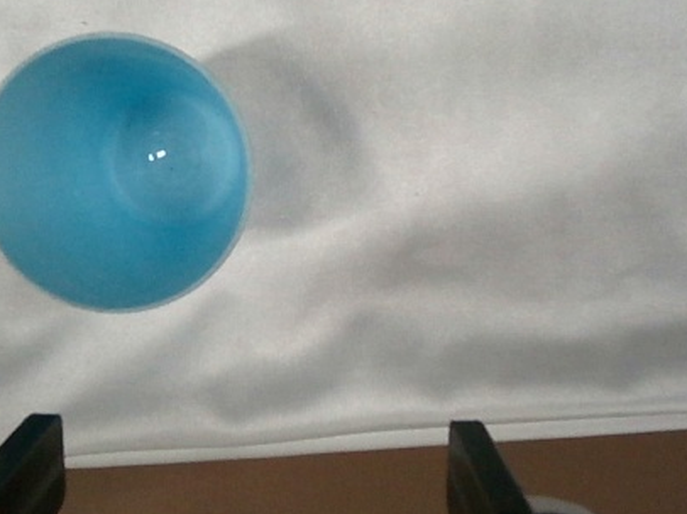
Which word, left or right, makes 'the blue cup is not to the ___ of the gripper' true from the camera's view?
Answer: right
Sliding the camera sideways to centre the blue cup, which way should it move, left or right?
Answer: left
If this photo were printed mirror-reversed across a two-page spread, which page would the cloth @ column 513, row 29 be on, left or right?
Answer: left
